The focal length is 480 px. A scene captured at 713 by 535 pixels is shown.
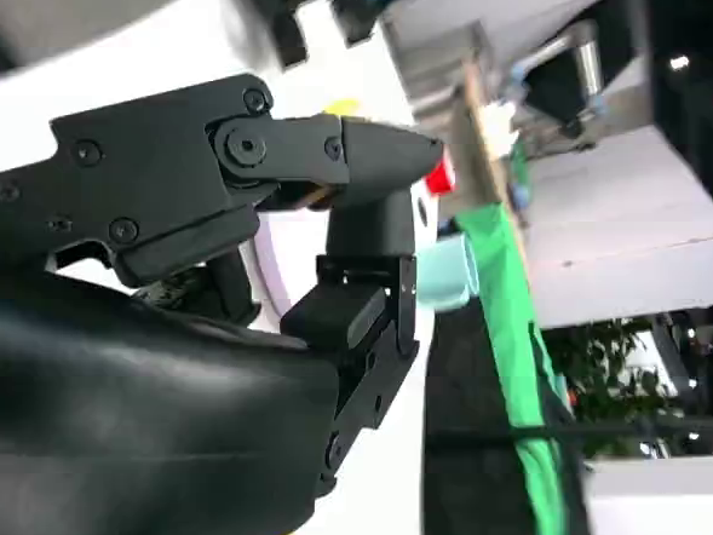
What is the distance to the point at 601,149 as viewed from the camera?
3058 mm

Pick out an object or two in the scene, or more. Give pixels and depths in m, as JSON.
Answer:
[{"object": "mug", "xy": [447, 272], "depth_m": 0.572}]

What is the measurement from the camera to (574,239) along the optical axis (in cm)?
263.8

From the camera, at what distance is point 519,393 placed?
34.34 inches

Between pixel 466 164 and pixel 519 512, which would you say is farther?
pixel 466 164

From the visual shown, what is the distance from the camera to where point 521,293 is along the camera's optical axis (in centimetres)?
113.4

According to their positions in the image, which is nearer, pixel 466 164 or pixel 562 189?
pixel 466 164

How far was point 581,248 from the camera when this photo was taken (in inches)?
101.44

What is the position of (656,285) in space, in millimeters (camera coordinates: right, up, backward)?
(1571, -92, -2510)

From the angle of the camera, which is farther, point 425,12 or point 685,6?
point 685,6

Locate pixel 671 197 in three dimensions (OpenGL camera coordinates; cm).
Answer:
(170.2, 37.8, -258.8)

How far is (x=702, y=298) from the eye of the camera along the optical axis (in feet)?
8.203

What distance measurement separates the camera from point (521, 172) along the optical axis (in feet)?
7.909

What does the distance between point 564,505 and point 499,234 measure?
0.610 meters

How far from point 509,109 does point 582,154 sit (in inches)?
57.96

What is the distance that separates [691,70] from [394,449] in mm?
4225

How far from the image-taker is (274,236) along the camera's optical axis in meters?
0.308

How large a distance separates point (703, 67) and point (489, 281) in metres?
3.625
